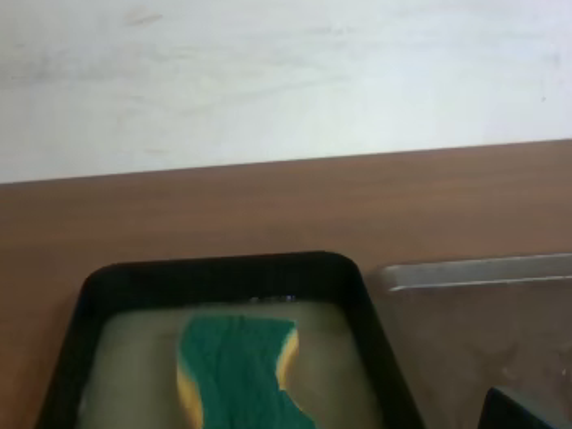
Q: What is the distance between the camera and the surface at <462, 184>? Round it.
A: roughly 23 inches
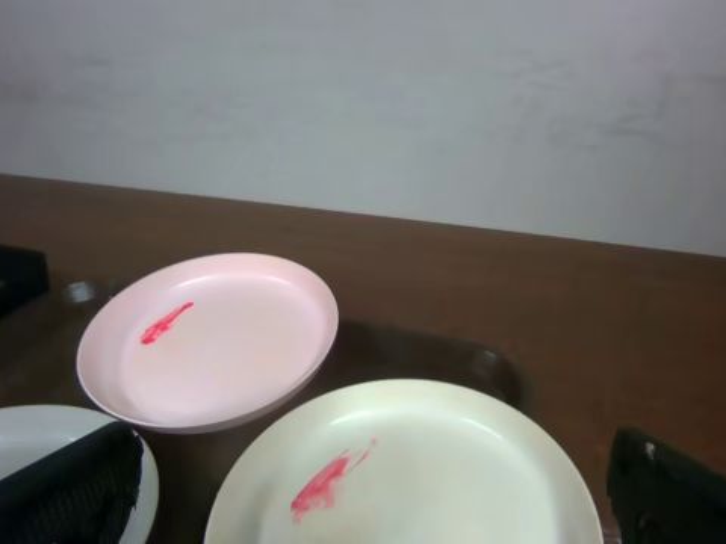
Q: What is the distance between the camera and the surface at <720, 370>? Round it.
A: roughly 15 inches
